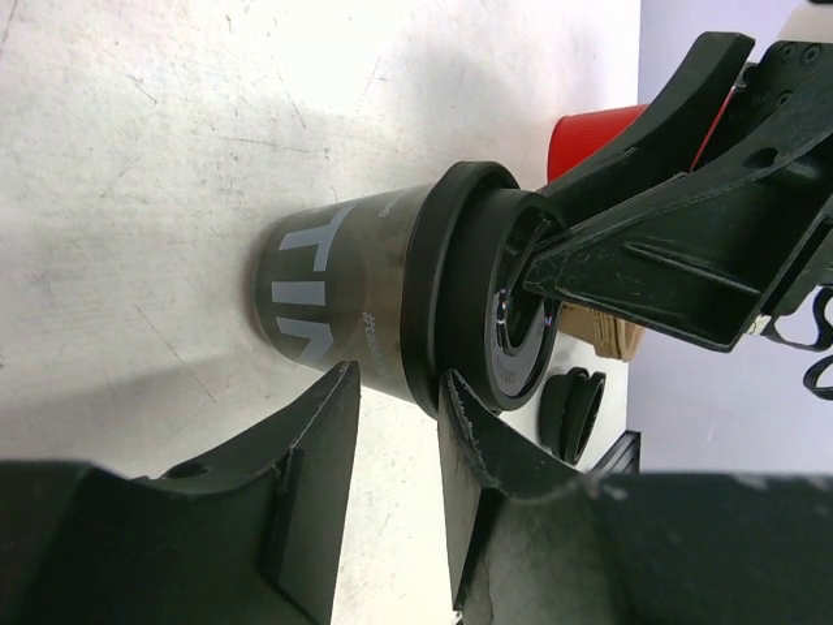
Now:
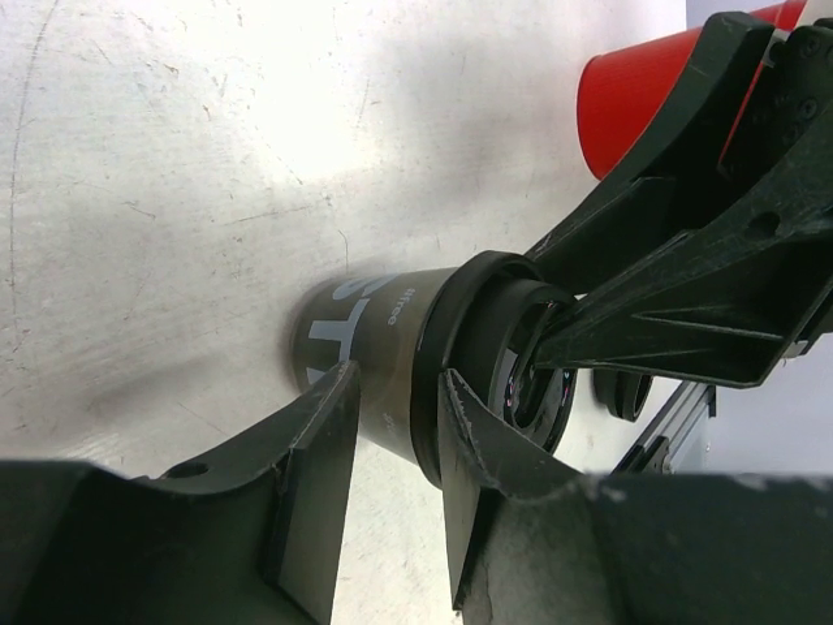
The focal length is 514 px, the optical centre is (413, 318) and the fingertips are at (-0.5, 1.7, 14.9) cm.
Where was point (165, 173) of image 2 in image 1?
[176, 64]
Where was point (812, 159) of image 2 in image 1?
[805, 105]
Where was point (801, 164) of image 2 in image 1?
[794, 111]
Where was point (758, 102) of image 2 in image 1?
[736, 103]
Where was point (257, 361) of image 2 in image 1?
[229, 290]
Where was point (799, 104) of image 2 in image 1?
[776, 99]
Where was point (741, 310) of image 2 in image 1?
[723, 261]
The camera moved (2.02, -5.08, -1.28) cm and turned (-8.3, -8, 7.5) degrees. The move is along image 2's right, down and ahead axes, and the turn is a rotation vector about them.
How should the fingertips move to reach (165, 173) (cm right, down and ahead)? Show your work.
Same point in image 1: (176, 64)
Lens distortion: small
Without the rotation = (176, 64) rotated by (8.3, 8, -7.5) degrees = (207, 13)
Parallax in y = 13 - 173 = -160 px
Pixels from centre = 13 - 318 = -305 px
Depth = (focal length * move down - pixels from centre * move ahead) / parallax = (514 * (-5.08) - (-305) * (-1.28)) / (-160) = (-2611.12 - 390.4) / (-160) = -3001.52 / (-160) = 18.8 cm
Right of the camera = (x - centre x) * depth / focal length = (165 - 413) * 18.8 / 514 = -9.1 cm
Down from the camera = (y - centre y) * depth / focal length = (173 - 318) * 18.8 / 514 = -5.3 cm
Offset = (right, down, depth) - fingertips = (-9.1, -5.3, 18.8) - (-0.5, 1.7, 14.9) = (-8.6, -7.0, 3.9) cm
Between the fingers? no
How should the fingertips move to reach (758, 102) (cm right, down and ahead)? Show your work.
Same point in image 1: (736, 103)
Lens distortion: small
Without the rotation = (736, 103) rotated by (8.3, 8, -7.5) degrees = (838, -77)
Parallax in y = -77 - 102 = -179 px
Pixels from centre = -77 - 318 = -395 px
Depth = (focal length * move down - pixels from centre * move ahead) / parallax = (514 * (-5.08) - (-395) * (-1.28)) / (-179) = (-2611.12 - 505.6) / (-179) = -3116.72 / (-179) = 17.4 cm
Right of the camera = (x - centre x) * depth / focal length = (758 - 413) * 17.4 / 514 = 11.7 cm
Down from the camera = (y - centre y) * depth / focal length = (102 - 318) * 17.4 / 514 = -7.3 cm
Offset = (right, down, depth) - fingertips = (11.7, -7.3, 17.4) - (-0.5, 1.7, 14.9) = (12.2, -9.0, 2.5) cm
Between the fingers? no
